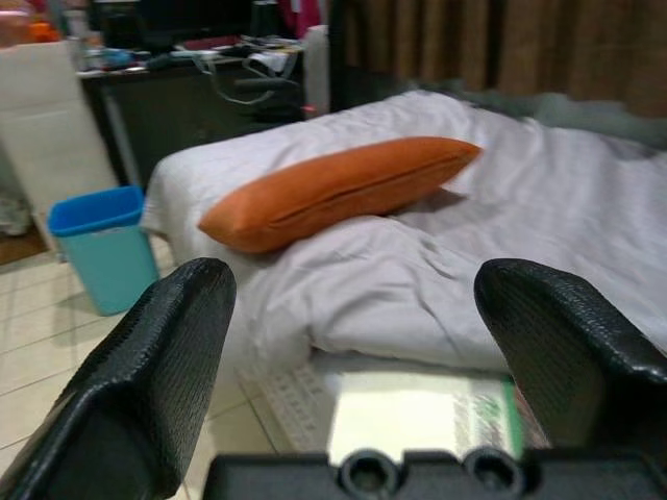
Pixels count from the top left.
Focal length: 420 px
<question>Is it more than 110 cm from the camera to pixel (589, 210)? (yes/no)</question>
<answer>no</answer>
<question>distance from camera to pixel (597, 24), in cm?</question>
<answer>approximately 93.9 cm</answer>
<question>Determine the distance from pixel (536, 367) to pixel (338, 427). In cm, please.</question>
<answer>approximately 39.7 cm</answer>
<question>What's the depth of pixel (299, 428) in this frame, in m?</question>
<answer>approximately 0.528 m</answer>
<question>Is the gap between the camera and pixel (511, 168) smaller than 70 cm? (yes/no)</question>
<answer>no</answer>
